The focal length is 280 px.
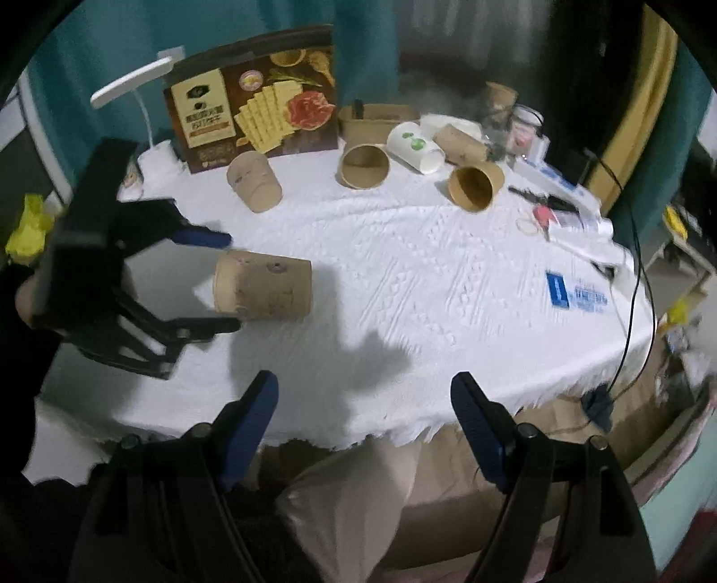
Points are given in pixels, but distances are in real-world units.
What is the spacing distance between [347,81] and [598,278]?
0.588 metres

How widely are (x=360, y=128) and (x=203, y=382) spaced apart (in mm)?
496

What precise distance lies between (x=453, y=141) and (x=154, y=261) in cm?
51.6

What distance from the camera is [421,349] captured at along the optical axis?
0.810ft

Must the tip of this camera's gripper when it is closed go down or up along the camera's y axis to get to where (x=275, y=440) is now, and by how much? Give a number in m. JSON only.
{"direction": "down", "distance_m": 0.087}

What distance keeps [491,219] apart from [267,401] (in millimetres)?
368

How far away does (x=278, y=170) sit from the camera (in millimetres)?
444

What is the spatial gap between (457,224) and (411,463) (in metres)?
0.393

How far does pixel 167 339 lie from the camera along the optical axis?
0.149 m

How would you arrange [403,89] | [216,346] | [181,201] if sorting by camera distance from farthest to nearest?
[403,89], [181,201], [216,346]

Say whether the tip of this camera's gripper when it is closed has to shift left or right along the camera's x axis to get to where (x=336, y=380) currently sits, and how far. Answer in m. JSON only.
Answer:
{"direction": "left", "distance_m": 0.024}

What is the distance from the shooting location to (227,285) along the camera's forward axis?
0.205 meters

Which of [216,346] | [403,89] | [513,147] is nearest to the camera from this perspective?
[216,346]

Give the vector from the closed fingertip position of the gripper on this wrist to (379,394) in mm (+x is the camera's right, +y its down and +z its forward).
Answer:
(13, 43, 95)

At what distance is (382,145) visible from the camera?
481 millimetres

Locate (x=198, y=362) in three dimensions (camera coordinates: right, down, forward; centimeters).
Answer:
(-16.7, 6.3, 23.9)

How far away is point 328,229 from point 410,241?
0.343 feet

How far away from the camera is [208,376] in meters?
0.231

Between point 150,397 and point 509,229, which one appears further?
point 509,229

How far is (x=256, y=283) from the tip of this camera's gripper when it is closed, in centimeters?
13.1

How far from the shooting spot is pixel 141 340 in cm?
24.8

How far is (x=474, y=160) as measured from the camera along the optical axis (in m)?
0.396

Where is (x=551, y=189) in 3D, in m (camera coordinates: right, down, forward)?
(0.347, -0.205, 0.387)

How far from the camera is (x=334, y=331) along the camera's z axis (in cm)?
26.0

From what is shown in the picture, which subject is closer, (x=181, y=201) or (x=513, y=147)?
(x=181, y=201)

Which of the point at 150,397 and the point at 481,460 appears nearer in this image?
the point at 481,460

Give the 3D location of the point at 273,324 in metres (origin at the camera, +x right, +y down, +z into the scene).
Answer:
(-0.089, 0.023, 0.265)
